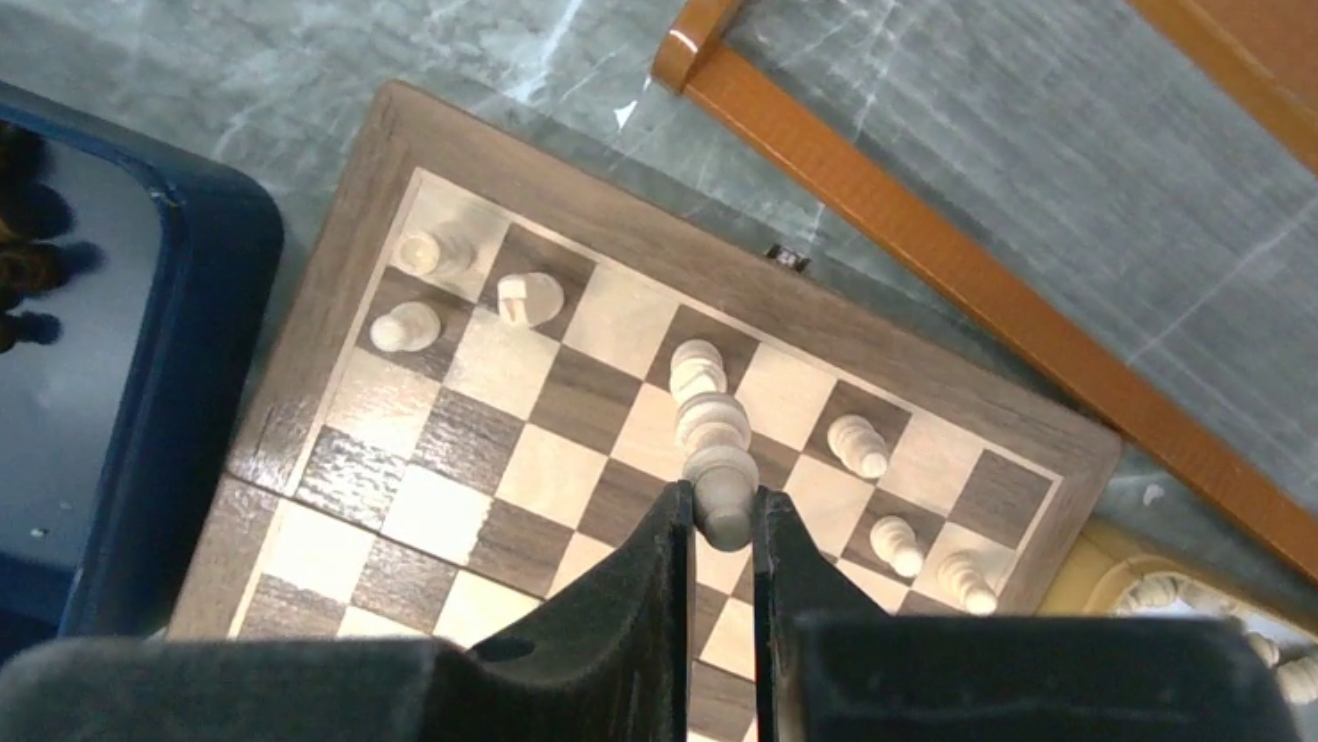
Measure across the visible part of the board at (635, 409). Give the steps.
True size ≈ 29.5 cm
Edges: (257, 398), (1093, 424)
Size in the image = √((1093 - 257)² + (424 - 398)²) = 836 px
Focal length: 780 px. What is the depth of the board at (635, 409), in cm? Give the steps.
Depth = focal length · true size / size in the image = 780 · 29.5 / 836 = 27.5 cm
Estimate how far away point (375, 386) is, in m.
0.260
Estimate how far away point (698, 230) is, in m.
0.261
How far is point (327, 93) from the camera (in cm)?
26.4
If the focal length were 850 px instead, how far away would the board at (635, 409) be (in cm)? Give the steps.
Depth = focal length · true size / size in the image = 850 · 29.5 / 836 = 30.0 cm
